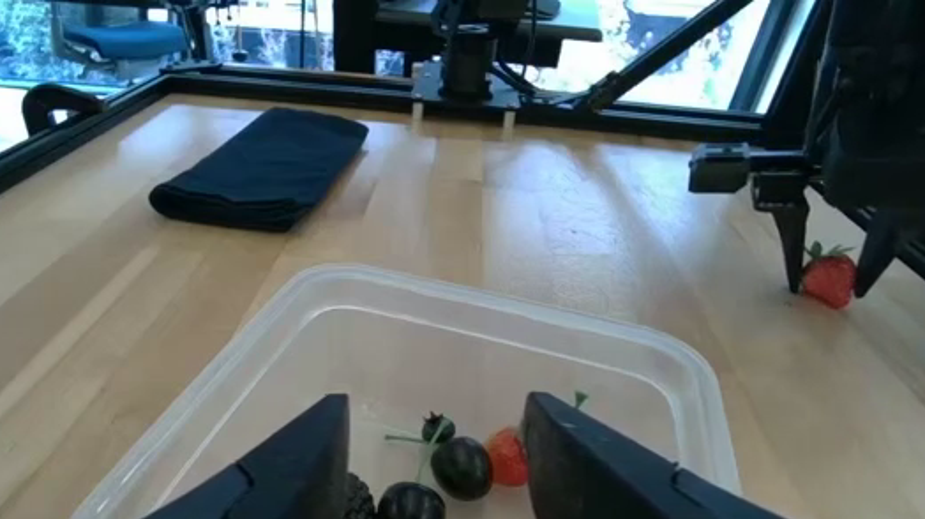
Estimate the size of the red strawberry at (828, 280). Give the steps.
Actual size ≈ 3.8 cm
Opposite edges: (824, 302), (835, 247)
Size in the image = √((835 - 824)² + (302 - 247)²) = 56 px
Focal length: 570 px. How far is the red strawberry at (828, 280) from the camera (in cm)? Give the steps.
Distance from the camera = focal length × actual size / size in the image = 570 × 3.8 / 56 = 38.7 cm
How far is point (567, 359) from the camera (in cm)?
24.6
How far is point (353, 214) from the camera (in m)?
0.455
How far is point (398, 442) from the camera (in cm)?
26.7
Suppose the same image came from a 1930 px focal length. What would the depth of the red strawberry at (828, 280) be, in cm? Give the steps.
Distance from the camera = focal length × actual size / size in the image = 1930 × 3.8 / 56 = 131.0 cm
